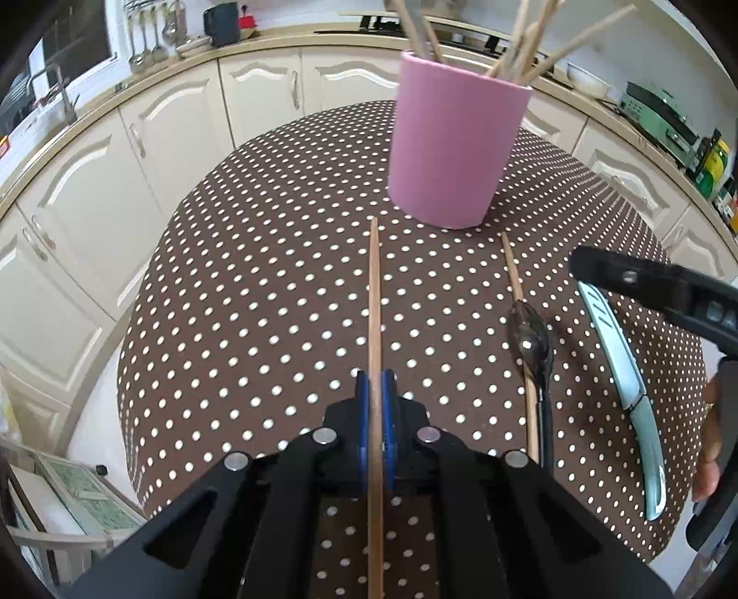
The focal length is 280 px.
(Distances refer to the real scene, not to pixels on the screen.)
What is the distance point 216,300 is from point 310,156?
163 mm

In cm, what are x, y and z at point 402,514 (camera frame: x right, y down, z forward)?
(1.4, 8.9, 9.8)

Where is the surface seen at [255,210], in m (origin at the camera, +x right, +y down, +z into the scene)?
(-0.085, -0.072, 0.190)

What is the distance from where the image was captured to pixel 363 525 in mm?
95

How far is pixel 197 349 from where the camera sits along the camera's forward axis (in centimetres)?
13.2

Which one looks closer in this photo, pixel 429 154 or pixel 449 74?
pixel 449 74

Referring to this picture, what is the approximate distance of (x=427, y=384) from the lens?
0.432ft

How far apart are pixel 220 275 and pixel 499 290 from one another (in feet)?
0.57

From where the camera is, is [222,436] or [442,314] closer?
[222,436]

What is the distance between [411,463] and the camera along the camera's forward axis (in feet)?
0.23

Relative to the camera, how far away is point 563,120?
17.69 inches

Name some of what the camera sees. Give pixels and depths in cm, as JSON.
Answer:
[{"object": "dark spoon", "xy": [530, 336], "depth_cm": 13.4}, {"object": "pale blue knife", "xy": [613, 350], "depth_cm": 13.5}, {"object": "brown polka-dot tablecloth", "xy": [258, 285], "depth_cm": 15.5}, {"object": "wooden chopstick", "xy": [375, 300], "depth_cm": 15.1}, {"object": "pink cup", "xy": [454, 143], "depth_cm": 12.7}]

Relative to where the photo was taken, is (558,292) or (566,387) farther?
(558,292)

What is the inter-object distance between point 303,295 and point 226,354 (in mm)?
53

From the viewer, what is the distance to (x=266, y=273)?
0.16 metres

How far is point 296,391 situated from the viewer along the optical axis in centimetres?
12.5

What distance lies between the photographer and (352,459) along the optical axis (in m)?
0.07

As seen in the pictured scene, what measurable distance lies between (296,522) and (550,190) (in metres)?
0.33
